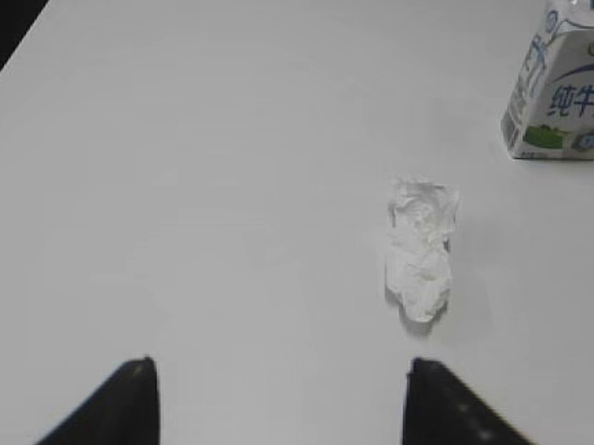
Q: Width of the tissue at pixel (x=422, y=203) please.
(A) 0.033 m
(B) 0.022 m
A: A
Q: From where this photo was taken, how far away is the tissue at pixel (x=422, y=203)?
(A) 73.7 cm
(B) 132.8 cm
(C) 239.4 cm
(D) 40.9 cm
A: D
